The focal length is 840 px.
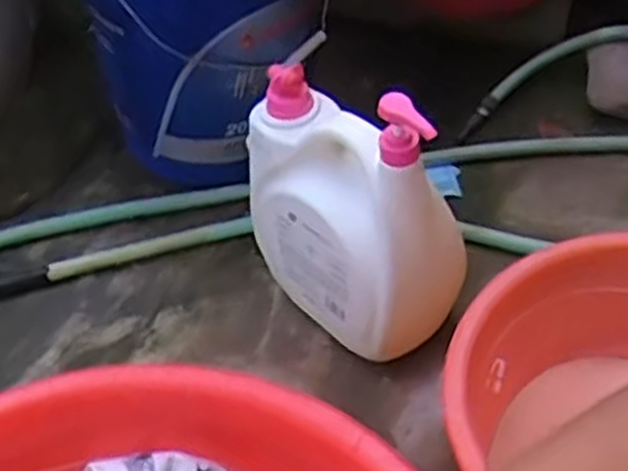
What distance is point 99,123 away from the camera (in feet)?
3.87

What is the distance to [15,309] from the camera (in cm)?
100.7

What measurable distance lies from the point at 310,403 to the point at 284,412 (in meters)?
0.02

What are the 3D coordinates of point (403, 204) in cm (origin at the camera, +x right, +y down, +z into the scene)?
(7.9, -2.7, 74.4)

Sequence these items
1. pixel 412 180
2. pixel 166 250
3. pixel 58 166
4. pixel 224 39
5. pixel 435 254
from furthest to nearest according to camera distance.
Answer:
pixel 58 166
pixel 166 250
pixel 224 39
pixel 435 254
pixel 412 180

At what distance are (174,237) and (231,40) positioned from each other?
253mm

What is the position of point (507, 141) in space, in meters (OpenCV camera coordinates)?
(0.250, -0.121, 1.082)

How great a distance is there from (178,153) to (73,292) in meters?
0.22

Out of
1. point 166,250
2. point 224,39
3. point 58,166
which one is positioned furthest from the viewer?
point 58,166

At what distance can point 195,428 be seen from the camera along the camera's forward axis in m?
0.71

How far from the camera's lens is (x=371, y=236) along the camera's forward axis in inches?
30.60

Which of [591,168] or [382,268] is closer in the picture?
[382,268]

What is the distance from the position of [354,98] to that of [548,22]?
292 millimetres

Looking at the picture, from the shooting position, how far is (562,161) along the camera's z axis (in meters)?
1.07

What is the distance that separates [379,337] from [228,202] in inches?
12.68

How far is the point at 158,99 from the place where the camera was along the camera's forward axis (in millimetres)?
1013

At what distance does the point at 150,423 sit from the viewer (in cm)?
70.9

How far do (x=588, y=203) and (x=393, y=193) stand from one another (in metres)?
0.39

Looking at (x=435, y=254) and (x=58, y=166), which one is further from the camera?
(x=58, y=166)

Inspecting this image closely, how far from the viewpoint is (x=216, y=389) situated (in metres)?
0.69

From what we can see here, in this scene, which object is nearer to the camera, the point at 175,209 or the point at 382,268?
the point at 382,268

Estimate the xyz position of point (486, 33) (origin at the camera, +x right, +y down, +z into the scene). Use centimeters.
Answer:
(25.0, -29.4, 122.1)

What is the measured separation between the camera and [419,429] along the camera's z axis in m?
0.84
